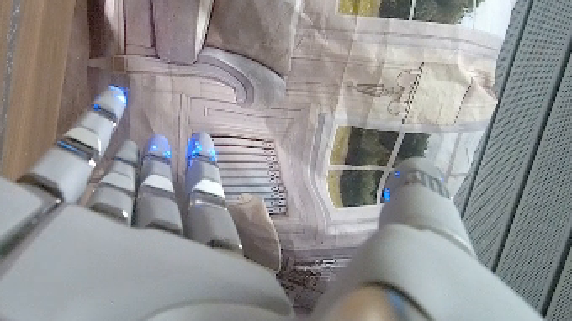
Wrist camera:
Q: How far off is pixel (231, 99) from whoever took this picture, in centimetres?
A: 67.8
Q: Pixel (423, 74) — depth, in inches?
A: 28.9
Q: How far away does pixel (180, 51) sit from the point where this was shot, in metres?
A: 0.623
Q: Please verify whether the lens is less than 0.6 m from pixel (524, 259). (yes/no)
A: No.
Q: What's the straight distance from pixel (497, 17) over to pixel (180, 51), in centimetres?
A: 57.8
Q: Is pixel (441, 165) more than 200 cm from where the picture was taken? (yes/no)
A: No.
